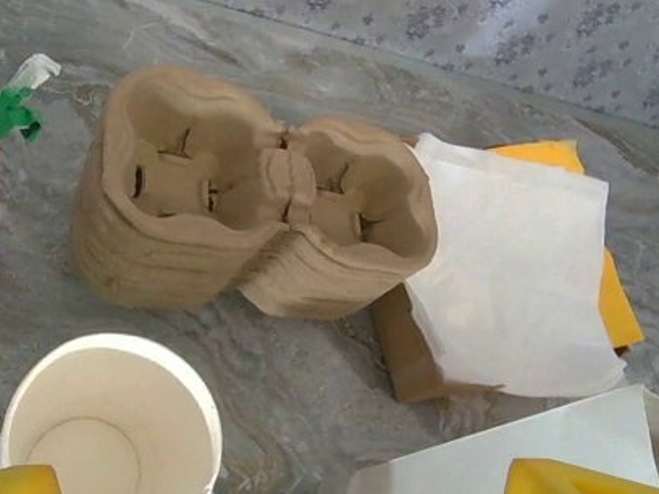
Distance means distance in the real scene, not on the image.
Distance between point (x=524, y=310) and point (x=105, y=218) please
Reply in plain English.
The 3D distance between point (x=524, y=310) and point (x=105, y=218) comes to 35.8 cm.

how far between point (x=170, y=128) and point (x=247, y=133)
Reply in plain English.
From point (x=170, y=128) to point (x=247, y=133) it is 4.6 cm.

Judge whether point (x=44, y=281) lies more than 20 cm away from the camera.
yes

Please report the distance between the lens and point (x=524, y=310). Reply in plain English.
Point (x=524, y=310) appears at a camera distance of 53.7 cm.

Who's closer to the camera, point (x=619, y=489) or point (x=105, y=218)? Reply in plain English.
Comparing how far point (x=619, y=489) and point (x=105, y=218) are from the camera, the nearer is point (x=619, y=489).

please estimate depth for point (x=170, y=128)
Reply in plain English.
The range from the camera to point (x=170, y=128) is 36.6 cm.

